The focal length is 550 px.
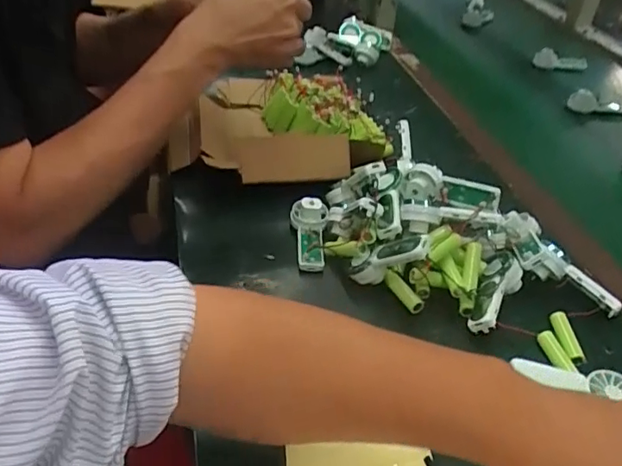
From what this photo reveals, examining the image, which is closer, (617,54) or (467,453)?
(467,453)

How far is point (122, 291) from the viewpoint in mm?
288

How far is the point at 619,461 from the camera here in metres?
0.27

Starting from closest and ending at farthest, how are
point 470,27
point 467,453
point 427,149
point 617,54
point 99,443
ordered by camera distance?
point 99,443, point 467,453, point 427,149, point 617,54, point 470,27

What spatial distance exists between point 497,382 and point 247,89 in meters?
0.63

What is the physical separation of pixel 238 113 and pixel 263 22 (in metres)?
0.24

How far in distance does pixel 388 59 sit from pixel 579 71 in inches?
15.33

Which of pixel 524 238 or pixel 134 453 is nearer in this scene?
pixel 524 238

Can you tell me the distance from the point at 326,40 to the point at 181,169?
1.519 ft

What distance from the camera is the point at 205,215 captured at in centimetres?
63.0

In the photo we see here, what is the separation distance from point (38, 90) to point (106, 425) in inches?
15.30

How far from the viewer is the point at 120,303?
0.924 feet

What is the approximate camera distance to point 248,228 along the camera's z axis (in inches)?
24.15

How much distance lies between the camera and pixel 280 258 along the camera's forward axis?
559mm

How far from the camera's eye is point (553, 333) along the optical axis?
477 mm

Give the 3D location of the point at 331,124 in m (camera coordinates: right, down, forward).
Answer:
(0.025, -0.133, 0.674)

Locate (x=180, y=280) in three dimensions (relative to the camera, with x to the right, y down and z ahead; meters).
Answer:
(-0.072, 0.026, 0.303)

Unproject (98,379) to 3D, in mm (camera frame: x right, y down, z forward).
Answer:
(-97, 67, 252)

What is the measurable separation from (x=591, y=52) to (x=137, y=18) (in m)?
0.84

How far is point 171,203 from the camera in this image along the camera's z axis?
637 mm

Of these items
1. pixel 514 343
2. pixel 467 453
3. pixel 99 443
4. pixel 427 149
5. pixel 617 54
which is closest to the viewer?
pixel 99 443

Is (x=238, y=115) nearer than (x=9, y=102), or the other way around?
(x=9, y=102)

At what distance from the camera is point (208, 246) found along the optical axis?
632mm
